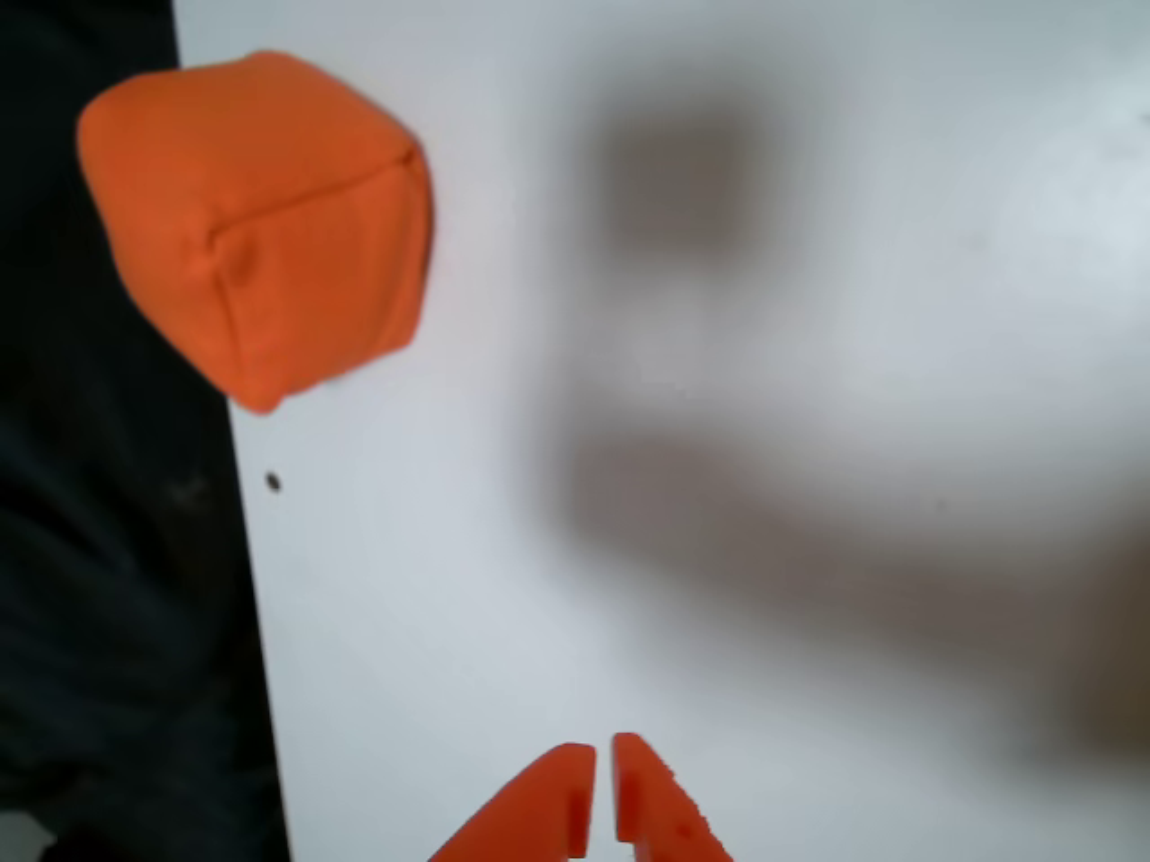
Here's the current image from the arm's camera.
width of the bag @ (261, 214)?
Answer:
Probably around 8.0 centimetres.
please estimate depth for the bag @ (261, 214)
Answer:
13.0 centimetres from the camera.
